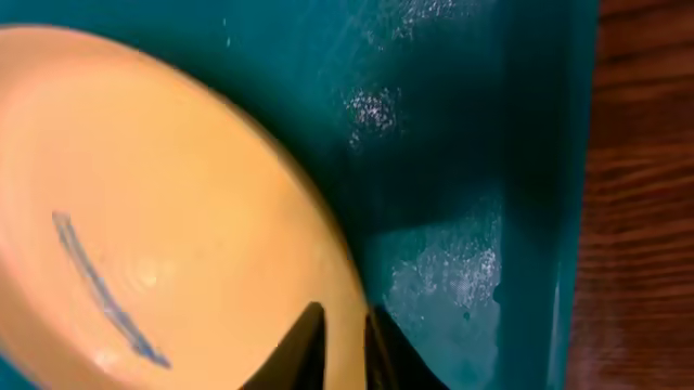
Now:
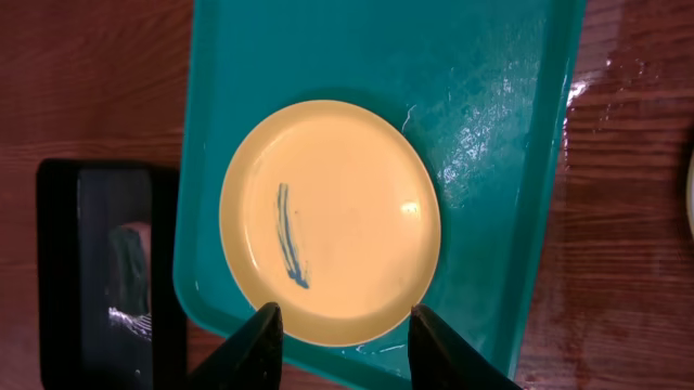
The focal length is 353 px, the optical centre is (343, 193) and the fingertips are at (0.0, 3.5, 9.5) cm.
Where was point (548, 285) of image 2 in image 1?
[591, 316]
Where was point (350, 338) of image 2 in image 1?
out of view
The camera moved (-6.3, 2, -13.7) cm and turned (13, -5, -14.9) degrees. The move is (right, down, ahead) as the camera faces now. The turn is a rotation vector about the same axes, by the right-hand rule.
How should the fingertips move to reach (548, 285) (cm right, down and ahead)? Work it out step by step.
Same point in image 1: (591, 316)
Lens distortion: small
Without the rotation = (591, 316) rotated by (-13, 5, 14.9) degrees = (620, 510)
Parallax in y = 510 − 285 = 225 px
Pixels from centre = 510 − 193 = 317 px
Depth = (focal length × move down − pixels from centre × move ahead) / parallax = (353 × 2 − 317 × (-13.7)) / 225 = (706 − (-4342.9)) / 225 = 5048.9 / 225 = 22.4 cm
Right of the camera = (x − centre x) × depth / focal length = (548 − 343) × 22.4 / 353 = 13.0 cm
Down from the camera = (y − centre y) × depth / focal length = (285 − 193) × 22.4 / 353 = 5.8 cm
From the fingertips = (right, down, depth) − fingertips = (13.0, 5.8, 22.4) − (0.0, 3.5, 9.5) = (13.0, 2.3, 12.9) cm
Would the fingertips close on that exact spot? no
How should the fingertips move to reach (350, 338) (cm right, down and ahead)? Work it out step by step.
Same point in image 1: out of view, so can't triangulate
Estimated depth ≈ 26.6 cm
Right of the camera = (x − centre x) × depth / focal length = (350 − 343) × 26.6 / 353 = 0.5 cm
Down from the camera = (y − centre y) × depth / focal length = (338 − 193) × 26.6 / 353 = 10.9 cm
From the fingertips = (right, down, depth) − fingertips = (0.5, 10.9, 26.6) − (0.0, 3.5, 9.5) = (0.5, 7.4, 17.1) cm
Would the fingertips close on that exact spot? no
